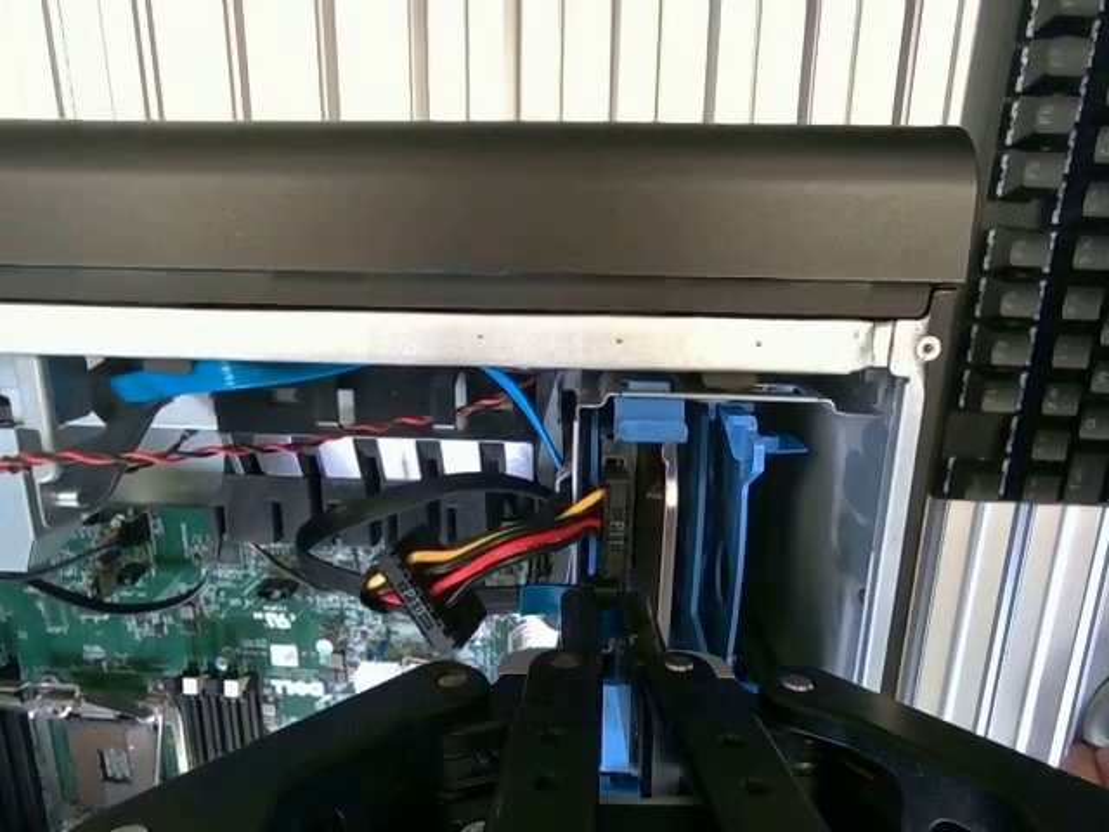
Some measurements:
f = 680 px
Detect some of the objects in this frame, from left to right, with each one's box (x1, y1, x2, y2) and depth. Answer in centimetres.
green circuit board: [0, 508, 518, 731]; 33.7 cm
blue flat cable: [111, 361, 360, 404]; 15.5 cm
blue flat cable: [482, 367, 563, 470]; 20.2 cm
black keyboard: [936, 0, 1109, 504]; 28.0 cm

